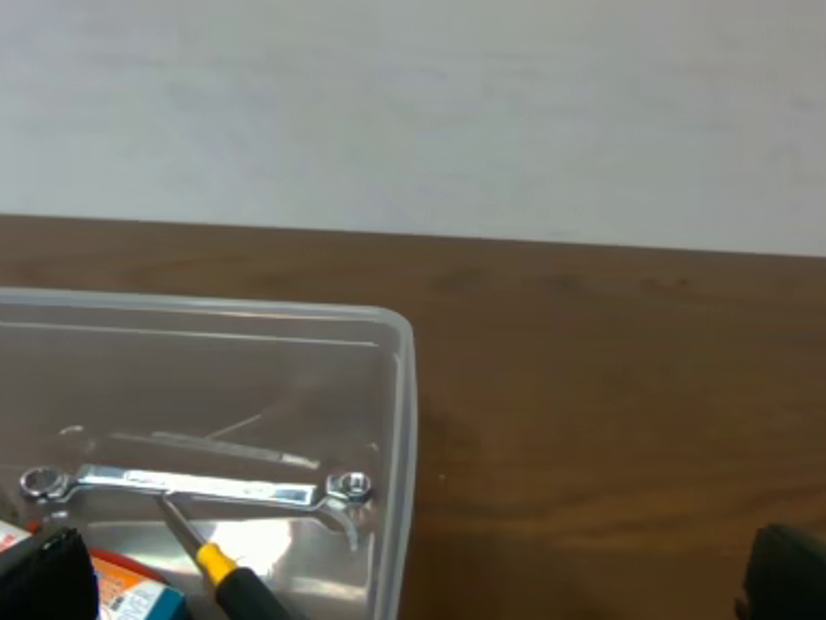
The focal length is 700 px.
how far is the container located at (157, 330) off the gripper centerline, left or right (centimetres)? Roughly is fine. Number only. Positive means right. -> -11
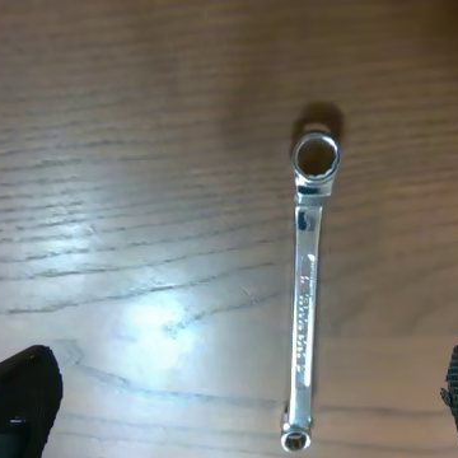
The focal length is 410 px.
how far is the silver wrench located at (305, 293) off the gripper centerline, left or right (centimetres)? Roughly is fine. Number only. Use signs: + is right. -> 3
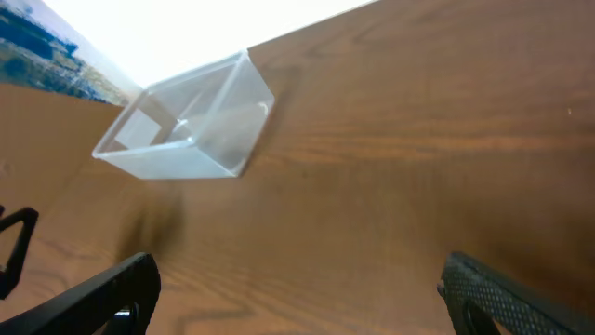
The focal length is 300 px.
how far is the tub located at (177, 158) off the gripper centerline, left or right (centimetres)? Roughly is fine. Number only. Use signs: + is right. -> -17
